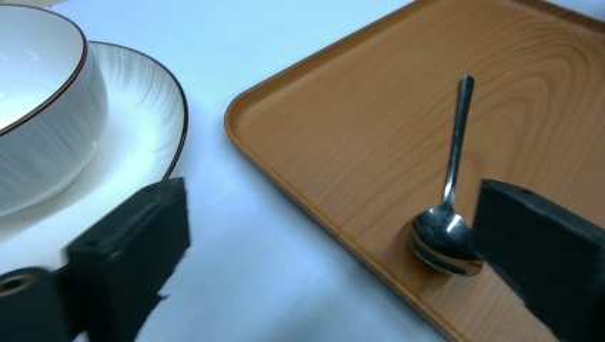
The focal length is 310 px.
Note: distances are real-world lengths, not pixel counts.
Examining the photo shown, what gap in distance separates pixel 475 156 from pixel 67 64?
0.251 metres

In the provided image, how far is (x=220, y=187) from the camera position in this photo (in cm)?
18.8

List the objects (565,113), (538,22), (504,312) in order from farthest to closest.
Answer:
1. (538,22)
2. (565,113)
3. (504,312)

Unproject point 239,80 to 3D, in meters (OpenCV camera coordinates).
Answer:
(-0.052, -0.075, 0.254)

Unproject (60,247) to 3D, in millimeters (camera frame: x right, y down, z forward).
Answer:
(-120, 38, 153)

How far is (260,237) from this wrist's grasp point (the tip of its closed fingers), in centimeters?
7.2

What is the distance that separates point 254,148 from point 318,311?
4.20 inches

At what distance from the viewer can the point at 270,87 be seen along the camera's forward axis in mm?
234

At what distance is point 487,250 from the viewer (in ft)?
0.290

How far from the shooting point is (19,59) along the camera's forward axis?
16.7 cm

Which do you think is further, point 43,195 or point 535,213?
point 43,195

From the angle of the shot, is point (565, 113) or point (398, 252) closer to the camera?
point (398, 252)

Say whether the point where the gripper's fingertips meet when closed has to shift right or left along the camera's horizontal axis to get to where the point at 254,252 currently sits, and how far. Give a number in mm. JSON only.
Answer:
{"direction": "left", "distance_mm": 35}

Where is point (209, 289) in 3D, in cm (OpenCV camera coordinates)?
(-4.6, 5.9, 15.3)

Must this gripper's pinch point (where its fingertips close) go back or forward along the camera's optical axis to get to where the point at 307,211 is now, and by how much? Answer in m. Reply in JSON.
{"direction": "forward", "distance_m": 0.057}

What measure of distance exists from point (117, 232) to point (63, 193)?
0.148 meters

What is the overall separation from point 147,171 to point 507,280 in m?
0.178

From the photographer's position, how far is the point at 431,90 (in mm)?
251

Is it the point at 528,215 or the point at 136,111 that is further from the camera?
the point at 136,111

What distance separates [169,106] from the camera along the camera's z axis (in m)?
0.197

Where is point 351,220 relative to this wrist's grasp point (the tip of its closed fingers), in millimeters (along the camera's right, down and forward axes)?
(18, 20, 62)

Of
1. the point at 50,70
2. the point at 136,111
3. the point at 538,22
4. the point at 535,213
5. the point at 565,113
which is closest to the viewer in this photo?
the point at 535,213

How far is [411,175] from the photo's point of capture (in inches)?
7.75

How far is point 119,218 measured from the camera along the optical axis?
0.065m

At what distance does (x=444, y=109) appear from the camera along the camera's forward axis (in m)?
0.238

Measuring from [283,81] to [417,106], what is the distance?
4.15 inches

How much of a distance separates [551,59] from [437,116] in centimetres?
15.7
